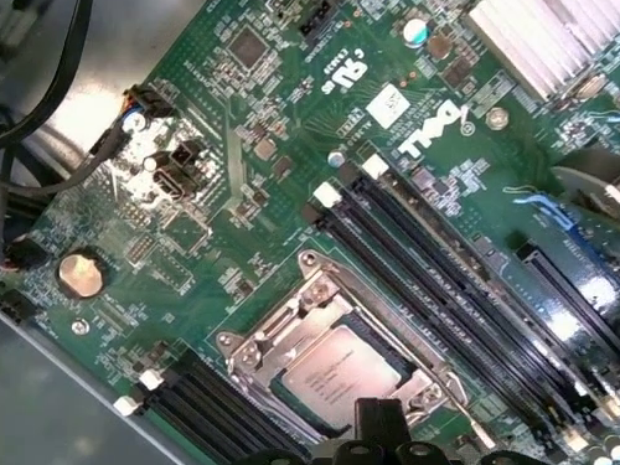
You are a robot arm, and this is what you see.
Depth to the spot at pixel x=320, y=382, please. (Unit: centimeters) 21.6 centimeters, roughly.
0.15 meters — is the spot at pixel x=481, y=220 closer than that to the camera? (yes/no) no
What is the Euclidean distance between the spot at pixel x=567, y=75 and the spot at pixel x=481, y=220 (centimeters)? Best guess: 6.1 centimeters.
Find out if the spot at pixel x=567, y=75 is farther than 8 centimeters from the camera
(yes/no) yes
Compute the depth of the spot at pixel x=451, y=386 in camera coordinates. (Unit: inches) I'd estimate 8.4 inches.
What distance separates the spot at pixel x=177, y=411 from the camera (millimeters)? Somewhere near 235 millimeters.
